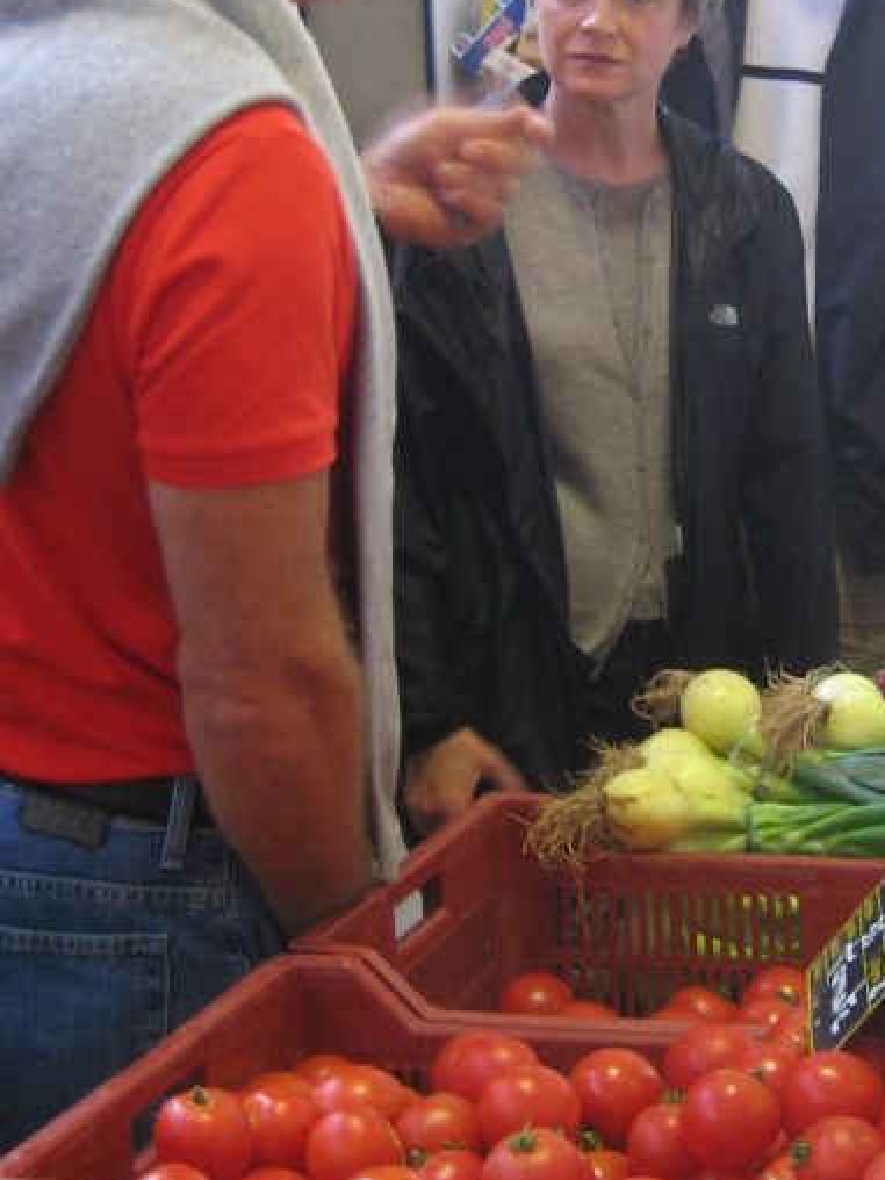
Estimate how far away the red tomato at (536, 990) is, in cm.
206.4
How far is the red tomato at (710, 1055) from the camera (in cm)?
175.2
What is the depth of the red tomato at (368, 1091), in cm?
166.9
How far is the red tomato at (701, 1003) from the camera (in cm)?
202.1
